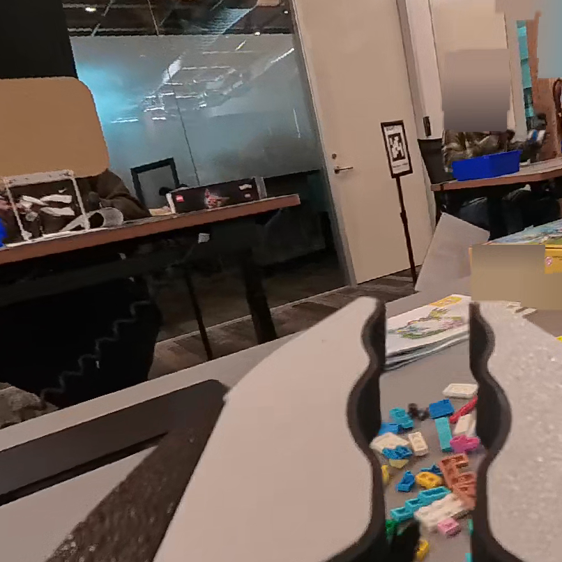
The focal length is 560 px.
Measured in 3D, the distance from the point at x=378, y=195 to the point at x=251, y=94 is 1.20 meters.
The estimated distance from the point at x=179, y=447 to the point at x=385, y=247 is 4.68 meters.
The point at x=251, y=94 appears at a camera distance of 4.21 meters.
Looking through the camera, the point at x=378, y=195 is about 4.62 meters away.
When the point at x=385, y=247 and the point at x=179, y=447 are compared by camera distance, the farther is the point at x=385, y=247.
